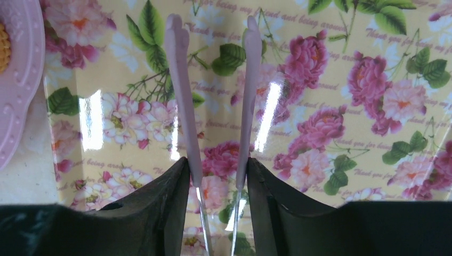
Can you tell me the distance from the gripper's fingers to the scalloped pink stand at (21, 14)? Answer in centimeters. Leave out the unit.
14.0
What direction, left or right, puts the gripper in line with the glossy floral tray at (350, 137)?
right
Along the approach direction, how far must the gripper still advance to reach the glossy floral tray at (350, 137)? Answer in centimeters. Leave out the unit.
2.6
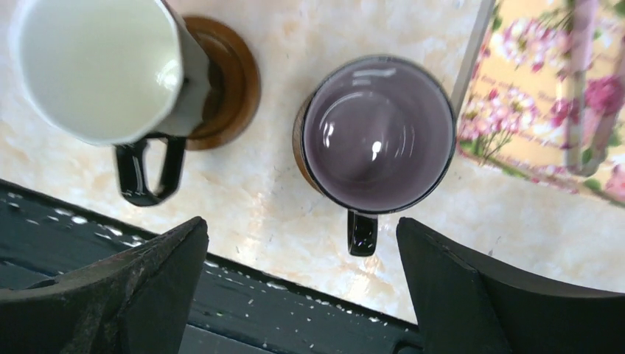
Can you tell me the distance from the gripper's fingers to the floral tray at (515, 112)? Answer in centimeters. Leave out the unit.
22.2
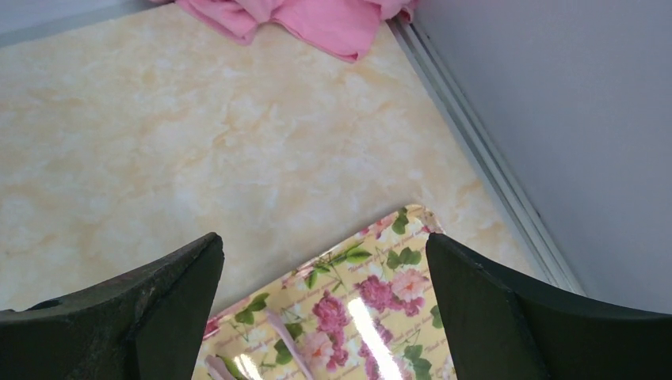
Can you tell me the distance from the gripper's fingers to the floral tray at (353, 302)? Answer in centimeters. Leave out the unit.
19.4
